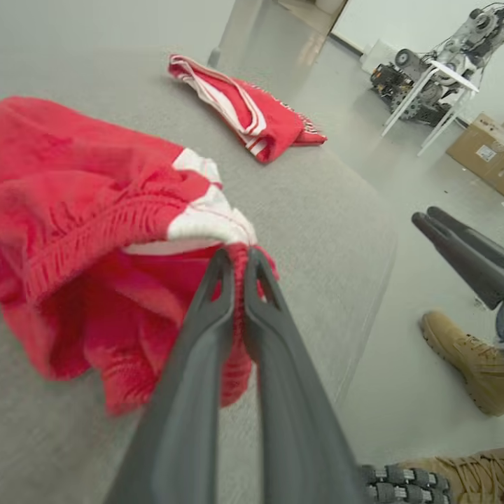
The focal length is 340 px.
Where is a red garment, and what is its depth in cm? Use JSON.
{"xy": [247, 116], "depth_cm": 43.9}
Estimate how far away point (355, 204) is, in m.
0.478
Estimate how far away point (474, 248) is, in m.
0.236
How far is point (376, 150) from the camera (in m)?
2.043
